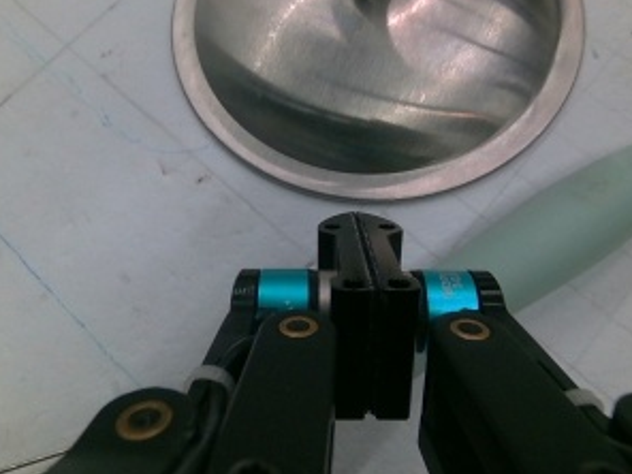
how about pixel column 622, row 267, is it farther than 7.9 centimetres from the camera Yes.
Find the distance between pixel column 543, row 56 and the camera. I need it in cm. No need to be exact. It's about 16 centimetres away.
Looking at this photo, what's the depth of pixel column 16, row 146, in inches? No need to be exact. I'd estimate 6 inches.
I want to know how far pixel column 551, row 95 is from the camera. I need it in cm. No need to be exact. It's about 15 centimetres away.
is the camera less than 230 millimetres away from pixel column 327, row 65 Yes.
